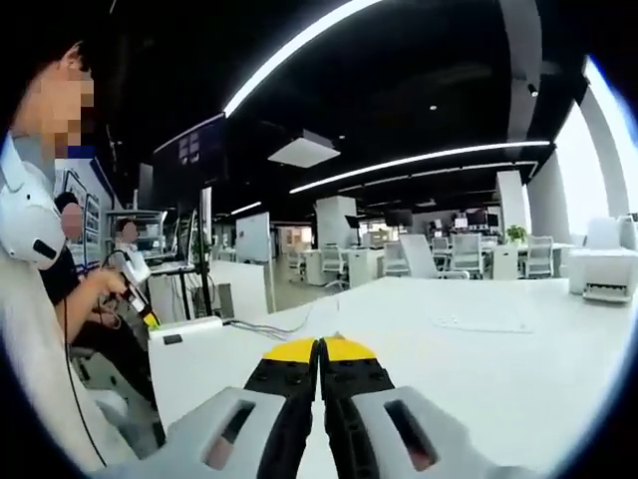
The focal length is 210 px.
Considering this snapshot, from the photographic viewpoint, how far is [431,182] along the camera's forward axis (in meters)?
4.742

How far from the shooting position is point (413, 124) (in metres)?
2.809

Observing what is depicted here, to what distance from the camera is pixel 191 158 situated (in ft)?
2.760

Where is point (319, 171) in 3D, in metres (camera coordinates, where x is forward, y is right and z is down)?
(4.669, 0.021, -1.656)

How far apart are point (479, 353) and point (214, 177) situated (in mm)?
1083

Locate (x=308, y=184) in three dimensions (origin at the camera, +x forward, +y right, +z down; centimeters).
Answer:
(482.9, -23.8, -138.4)

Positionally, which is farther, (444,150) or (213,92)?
(444,150)

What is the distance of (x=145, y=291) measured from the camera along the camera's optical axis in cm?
128.7

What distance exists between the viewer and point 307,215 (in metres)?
5.181

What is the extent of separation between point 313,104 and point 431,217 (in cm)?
401.0

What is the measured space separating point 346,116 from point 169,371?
3.344 meters

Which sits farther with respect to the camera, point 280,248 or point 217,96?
point 280,248

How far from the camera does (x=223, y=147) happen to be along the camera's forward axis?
81.2cm

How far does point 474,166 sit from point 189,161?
17.752 feet

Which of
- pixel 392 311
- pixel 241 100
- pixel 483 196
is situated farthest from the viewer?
pixel 483 196

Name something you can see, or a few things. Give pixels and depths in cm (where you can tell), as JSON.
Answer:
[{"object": "white printer-like box", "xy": [608, 274]}, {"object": "table", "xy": [469, 359], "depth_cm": 26.5}]

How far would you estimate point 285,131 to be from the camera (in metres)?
3.022

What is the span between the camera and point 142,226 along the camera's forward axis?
3.378m
